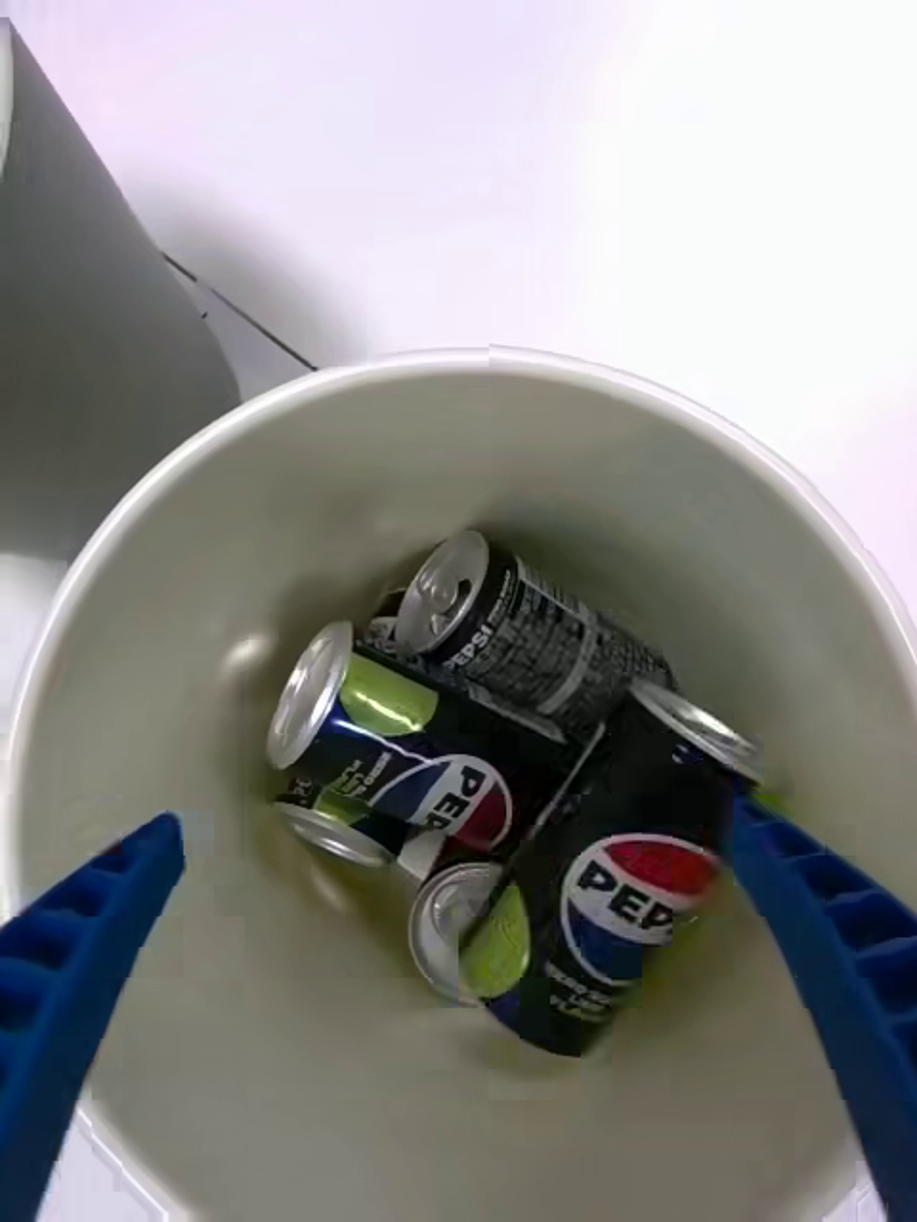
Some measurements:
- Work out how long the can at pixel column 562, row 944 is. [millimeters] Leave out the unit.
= 108
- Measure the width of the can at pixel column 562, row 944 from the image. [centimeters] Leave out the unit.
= 4.5
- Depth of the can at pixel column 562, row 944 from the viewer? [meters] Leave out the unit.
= 0.210
